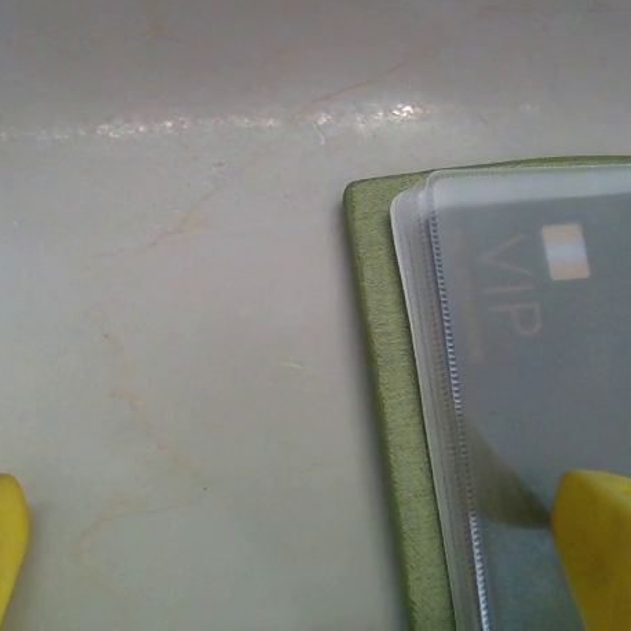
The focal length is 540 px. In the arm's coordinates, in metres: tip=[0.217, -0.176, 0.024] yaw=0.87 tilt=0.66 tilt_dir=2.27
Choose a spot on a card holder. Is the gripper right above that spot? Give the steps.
Card holder: at (380, 383)
Going straight down, the gripper lands at: (280, 490)
Offset right in the picture ≈ 0.019 m
Offset up in the picture ≈ 0.020 m
Picture right, in the arm's axes = (cos(yaw), sin(yaw)) = (cos(0.87), sin(0.87)) = (0.645, 0.764)
Picture up, in the arm's axes = (-sin(yaw), cos(yaw)) = (-0.764, 0.645)
Move = offset right · picture right + offset up · picture up = 0.019 · (0.645, 0.764) + 0.020 · (-0.764, 0.645) = (-0.003, 0.027) m
Goal = tip + move = (0.217, -0.176) + (-0.003, 0.027) = (0.214, -0.149) m
Distance to move = √((-0.003)² + 0.027²) = 0.027 m
Lined up (within 0.02 m)? 0.027 ≥ 0.02, so no
